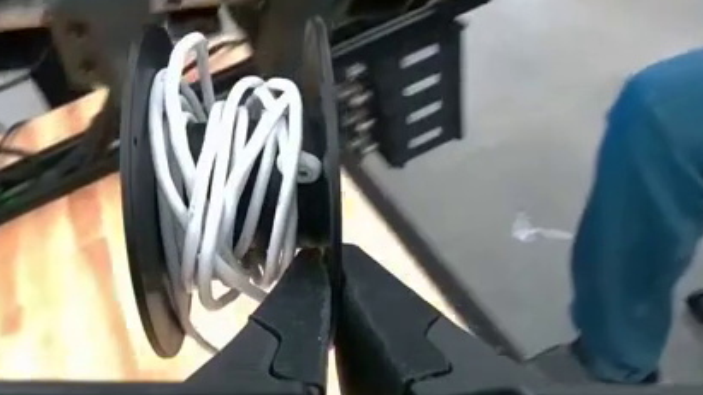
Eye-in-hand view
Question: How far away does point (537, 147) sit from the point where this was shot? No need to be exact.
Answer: 150 cm.

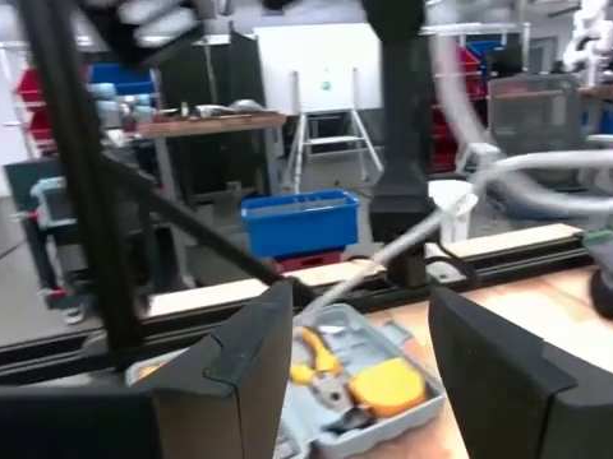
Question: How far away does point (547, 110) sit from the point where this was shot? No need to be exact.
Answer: 213 cm.

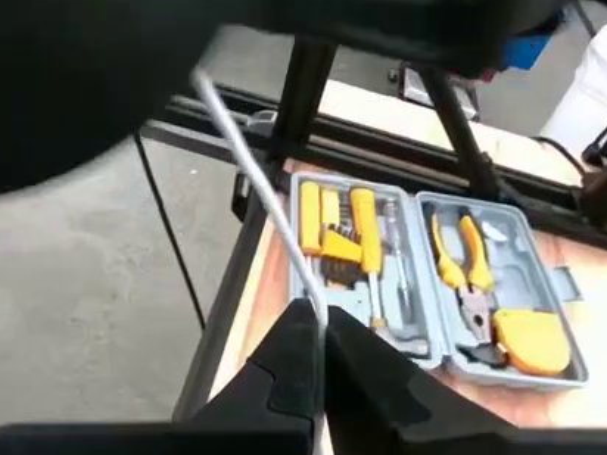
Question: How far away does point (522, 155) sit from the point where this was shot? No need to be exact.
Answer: 62 cm.

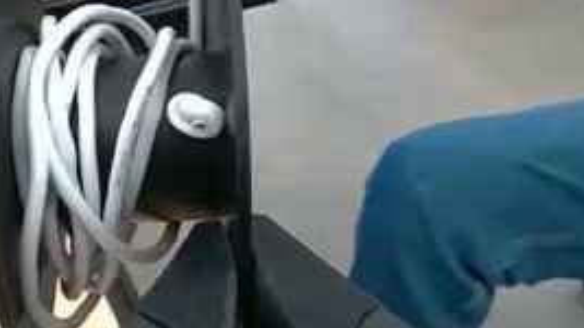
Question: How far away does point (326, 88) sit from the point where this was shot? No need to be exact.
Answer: 185 cm.

